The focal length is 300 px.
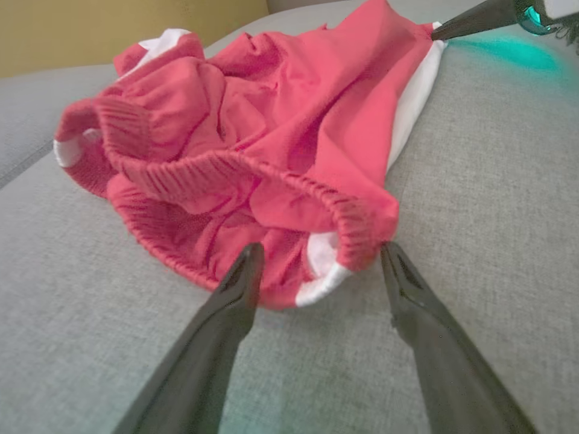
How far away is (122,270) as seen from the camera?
0.140 m

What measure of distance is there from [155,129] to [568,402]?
0.644ft

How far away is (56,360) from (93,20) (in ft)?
2.656

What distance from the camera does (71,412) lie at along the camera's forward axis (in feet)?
0.332

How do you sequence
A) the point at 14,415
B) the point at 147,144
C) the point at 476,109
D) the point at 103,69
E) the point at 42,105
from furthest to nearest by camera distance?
the point at 103,69 > the point at 42,105 > the point at 476,109 > the point at 147,144 > the point at 14,415

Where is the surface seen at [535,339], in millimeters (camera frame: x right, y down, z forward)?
(81, 40, 85)

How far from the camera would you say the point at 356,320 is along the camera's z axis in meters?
0.099

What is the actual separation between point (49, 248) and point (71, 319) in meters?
0.061

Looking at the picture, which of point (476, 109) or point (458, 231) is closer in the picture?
point (458, 231)

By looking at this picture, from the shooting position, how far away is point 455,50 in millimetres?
240

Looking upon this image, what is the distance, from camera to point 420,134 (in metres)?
0.169

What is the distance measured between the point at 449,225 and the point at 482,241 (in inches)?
0.57

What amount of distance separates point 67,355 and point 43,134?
1.450 feet

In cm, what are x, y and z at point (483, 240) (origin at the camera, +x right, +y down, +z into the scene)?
(8.0, 0.9, 11.2)

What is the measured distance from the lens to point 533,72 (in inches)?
7.67

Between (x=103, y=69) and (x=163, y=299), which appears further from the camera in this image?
(x=103, y=69)

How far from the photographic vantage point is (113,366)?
0.357 ft

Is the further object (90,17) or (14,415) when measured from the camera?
(90,17)

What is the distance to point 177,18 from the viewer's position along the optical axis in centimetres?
58.0

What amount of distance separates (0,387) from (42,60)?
41.99 inches

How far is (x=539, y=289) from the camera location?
0.095 metres

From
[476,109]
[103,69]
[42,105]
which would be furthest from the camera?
[103,69]

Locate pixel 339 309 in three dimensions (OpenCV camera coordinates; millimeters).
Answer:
(18, 33, 103)
